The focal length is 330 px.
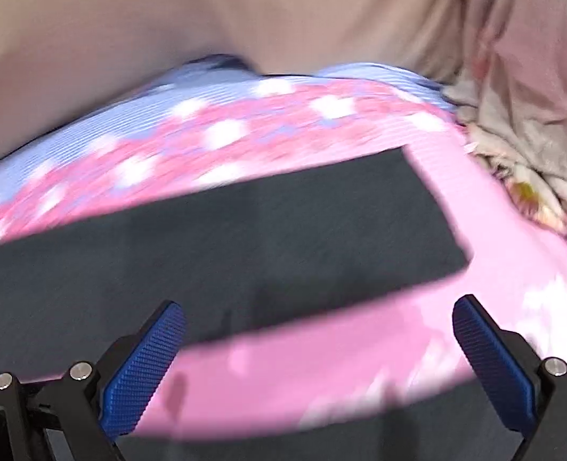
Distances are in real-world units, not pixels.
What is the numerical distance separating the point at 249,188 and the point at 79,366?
190 millimetres

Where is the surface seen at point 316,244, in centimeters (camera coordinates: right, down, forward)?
(2.1, 0.9, 20.7)

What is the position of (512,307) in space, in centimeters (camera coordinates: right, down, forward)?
(13.9, 5.1, 16.2)

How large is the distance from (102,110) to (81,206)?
173mm

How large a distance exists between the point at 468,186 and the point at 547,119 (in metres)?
0.135

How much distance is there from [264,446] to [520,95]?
1.203ft

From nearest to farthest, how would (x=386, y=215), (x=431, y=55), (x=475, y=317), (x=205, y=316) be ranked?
(x=475, y=317)
(x=205, y=316)
(x=386, y=215)
(x=431, y=55)

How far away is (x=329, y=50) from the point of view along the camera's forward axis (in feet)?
1.082

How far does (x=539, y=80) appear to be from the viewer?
21.6cm

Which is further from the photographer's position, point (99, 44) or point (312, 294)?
point (99, 44)

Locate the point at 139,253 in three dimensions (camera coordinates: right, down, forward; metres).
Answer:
(-0.102, 0.018, 0.216)

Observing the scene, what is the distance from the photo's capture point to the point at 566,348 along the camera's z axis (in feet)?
0.440

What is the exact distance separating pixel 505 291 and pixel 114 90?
466mm

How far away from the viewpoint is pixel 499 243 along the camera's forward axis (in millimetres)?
192

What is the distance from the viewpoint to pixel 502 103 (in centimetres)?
27.5

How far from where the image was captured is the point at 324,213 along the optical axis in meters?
0.222

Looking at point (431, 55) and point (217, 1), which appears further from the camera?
point (431, 55)

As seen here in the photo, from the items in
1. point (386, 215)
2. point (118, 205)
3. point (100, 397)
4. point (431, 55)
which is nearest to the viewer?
point (100, 397)

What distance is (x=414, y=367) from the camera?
0.504 ft

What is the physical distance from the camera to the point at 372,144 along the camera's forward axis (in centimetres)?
26.3

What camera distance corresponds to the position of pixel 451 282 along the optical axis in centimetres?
18.1

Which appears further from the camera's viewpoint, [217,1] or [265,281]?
[217,1]

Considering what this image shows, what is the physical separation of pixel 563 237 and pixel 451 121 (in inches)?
6.71
